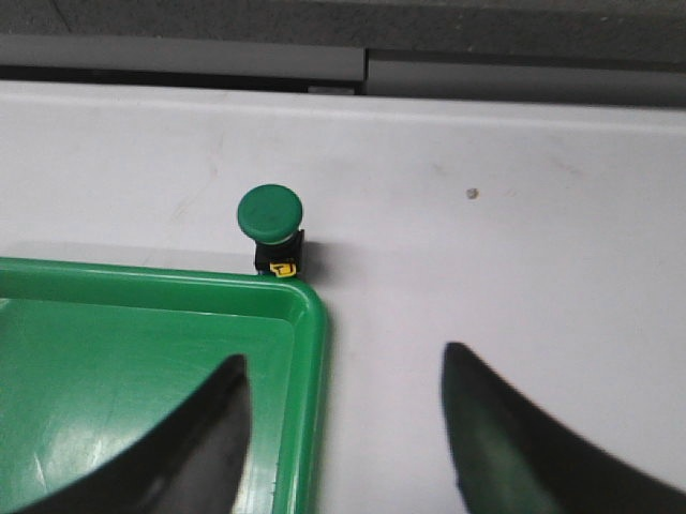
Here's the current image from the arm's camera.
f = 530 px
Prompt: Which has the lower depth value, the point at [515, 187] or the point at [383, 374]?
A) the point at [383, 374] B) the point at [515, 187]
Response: A

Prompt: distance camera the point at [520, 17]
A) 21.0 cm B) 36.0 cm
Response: B

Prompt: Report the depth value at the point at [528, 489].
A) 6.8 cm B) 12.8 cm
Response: A

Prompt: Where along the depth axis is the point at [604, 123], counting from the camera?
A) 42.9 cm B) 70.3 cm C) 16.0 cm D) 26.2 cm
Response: A

